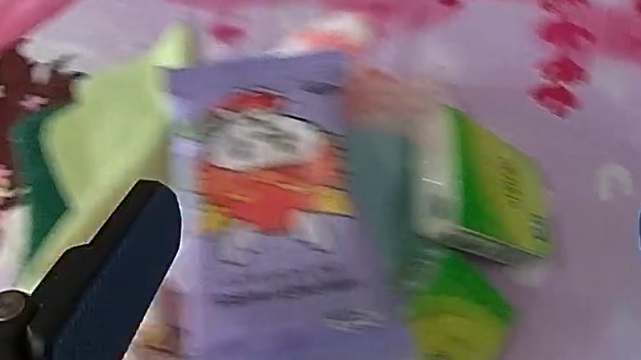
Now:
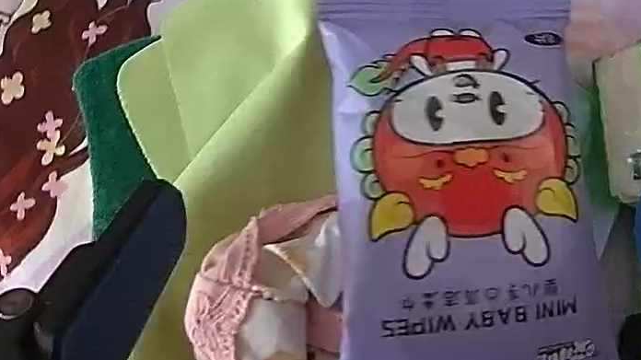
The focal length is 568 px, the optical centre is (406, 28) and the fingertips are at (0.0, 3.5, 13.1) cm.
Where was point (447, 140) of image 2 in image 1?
[247, 166]
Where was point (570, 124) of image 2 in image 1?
[342, 150]
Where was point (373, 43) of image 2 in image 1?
[200, 101]
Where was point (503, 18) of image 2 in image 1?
[294, 77]
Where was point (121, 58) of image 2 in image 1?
[43, 119]
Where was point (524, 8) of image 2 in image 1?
[313, 69]
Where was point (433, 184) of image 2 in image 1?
[240, 197]
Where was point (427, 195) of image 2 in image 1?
[237, 206]
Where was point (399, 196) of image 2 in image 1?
[216, 207]
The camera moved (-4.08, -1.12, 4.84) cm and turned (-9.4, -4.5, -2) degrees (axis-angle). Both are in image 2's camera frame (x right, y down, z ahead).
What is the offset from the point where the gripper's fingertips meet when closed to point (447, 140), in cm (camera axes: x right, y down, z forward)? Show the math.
In image 1: (247, 166)
Lens distortion: small
Corrected for the turn = (247, 166) rotated by (9.4, 4.5, 2) degrees = (295, 64)
Shift in x = 295 - 447 = -152 px
Pixels from centre = 295 - 406 = -111 px
Depth = (focal length * move right - pixels from centre * move ahead) / shift = (568 * (-4.08) - (-111) * 4.84) / (-152) = (-2317.44 - (-537.24)) / (-152) = -1780.2 / (-152) = 11.7 cm
Right of the camera = (x - centre x) * depth / focal length = (447 - 406) * 11.7 / 568 = 0.8 cm
Down from the camera = (y - centre y) * depth / focal length = (140 - 28) * 11.7 / 568 = 2.3 cm
Offset = (right, down, depth) - fingertips = (0.8, 2.3, 11.7) - (0.0, 3.5, 13.1) = (0.8, -1.2, -1.4) cm
If I closed now, would that point be between the fingertips? maybe
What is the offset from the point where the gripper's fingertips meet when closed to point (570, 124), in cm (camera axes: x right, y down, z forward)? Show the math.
In image 1: (342, 150)
Lens distortion: small
Corrected for the turn = (342, 150) rotated by (9.4, 4.5, 2) degrees = (385, 53)
Shift in x = 385 - 570 = -185 px
Pixels from centre = 385 - 406 = -21 px
Depth = (focal length * move right - pixels from centre * move ahead) / shift = (568 * (-4.08) - (-21) * 4.84) / (-185) = (-2317.44 - (-101.64)) / (-185) = -2215.8 / (-185) = 12.0 cm
Right of the camera ≈ 3.6 cm
Down from the camera ≈ 2.1 cm
Offset = (right, down, depth) - fingertips = (3.6, 2.1, 12.0) - (0.0, 3.5, 13.1) = (3.6, -1.4, -1.1) cm
If I closed now, would that point be between the fingertips? maybe
